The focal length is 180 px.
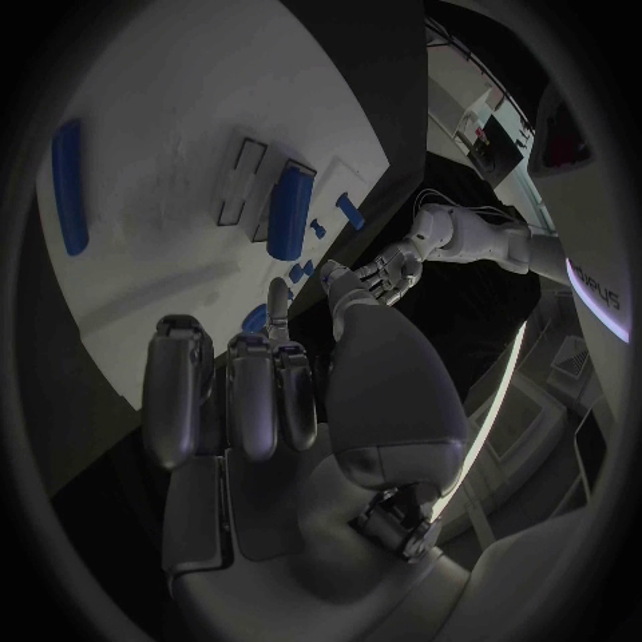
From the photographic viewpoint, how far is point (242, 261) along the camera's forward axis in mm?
182

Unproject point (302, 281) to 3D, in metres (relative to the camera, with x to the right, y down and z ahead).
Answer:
(-0.029, -0.072, 0.409)

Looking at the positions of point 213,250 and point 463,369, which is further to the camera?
point 463,369

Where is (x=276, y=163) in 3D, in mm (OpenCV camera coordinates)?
(-27, -87, 105)

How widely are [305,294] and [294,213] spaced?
41.1 centimetres

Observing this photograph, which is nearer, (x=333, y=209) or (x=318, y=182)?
(x=318, y=182)

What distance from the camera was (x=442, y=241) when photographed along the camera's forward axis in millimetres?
344

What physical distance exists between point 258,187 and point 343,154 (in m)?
0.108

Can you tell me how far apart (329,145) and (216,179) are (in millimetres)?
108

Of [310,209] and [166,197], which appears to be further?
[310,209]

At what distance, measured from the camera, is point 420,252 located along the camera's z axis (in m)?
0.348

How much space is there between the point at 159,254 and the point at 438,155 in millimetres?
1606

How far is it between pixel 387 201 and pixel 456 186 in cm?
105.1

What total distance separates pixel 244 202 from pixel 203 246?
45 millimetres

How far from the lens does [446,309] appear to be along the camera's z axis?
908mm

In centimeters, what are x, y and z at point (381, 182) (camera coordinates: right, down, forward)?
(12.7, -21.3, 29.4)

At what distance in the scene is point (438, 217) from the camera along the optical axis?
33.0cm

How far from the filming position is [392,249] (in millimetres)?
347

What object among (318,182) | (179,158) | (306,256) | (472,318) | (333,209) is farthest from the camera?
(472,318)

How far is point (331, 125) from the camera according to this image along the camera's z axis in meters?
0.120

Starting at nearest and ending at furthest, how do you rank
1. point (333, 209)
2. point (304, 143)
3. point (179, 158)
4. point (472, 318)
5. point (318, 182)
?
point (179, 158)
point (304, 143)
point (318, 182)
point (333, 209)
point (472, 318)

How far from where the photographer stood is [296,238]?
0.134 meters

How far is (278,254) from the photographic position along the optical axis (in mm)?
136
